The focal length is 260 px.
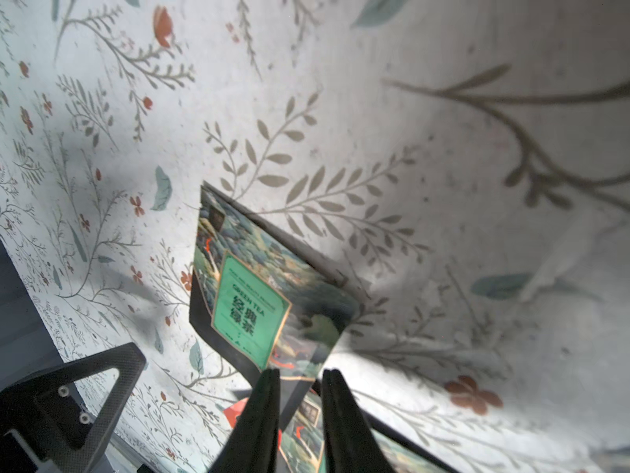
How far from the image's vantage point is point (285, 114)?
8.4 centimetres

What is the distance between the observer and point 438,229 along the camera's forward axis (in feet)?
0.243

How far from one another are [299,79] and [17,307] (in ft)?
1.881

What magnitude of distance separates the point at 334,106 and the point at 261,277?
2.74 inches

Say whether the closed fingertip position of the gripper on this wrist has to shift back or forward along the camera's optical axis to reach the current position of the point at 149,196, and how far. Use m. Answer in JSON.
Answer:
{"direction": "forward", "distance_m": 0.040}

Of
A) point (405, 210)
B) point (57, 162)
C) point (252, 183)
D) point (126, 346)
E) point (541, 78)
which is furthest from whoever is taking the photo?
point (57, 162)

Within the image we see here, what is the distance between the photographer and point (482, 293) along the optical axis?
0.074 metres

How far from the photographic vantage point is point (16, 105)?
0.599ft

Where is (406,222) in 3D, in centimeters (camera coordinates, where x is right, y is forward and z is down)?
(2.6, 7.8, -0.4)

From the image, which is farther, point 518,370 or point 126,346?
point 126,346

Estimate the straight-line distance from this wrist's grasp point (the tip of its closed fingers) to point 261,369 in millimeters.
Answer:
46

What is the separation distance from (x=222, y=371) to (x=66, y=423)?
0.310 feet

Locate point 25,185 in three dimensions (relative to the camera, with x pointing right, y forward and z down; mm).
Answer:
(-265, 228, -44)

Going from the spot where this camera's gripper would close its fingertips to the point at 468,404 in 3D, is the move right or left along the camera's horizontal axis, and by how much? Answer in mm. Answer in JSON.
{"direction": "right", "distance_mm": 53}

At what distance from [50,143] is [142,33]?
0.137 metres

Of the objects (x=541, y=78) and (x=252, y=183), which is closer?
(x=541, y=78)

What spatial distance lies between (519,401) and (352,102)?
9.3cm

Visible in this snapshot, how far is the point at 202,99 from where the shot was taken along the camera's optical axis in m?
0.098

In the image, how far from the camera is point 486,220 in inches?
2.68

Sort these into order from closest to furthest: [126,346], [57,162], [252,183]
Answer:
[252,183] < [126,346] < [57,162]

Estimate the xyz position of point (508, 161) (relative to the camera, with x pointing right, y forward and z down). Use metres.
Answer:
(0.044, 0.062, -0.016)

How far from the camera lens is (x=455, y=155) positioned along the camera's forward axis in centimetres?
6.6

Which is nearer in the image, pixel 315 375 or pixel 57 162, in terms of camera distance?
pixel 315 375

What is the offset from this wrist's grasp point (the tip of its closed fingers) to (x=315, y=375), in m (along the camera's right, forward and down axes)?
(0.004, 0.020, 0.007)

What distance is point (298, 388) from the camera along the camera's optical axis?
12.2 cm

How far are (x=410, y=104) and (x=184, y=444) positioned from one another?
12.22 inches

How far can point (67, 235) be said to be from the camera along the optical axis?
21.8 centimetres
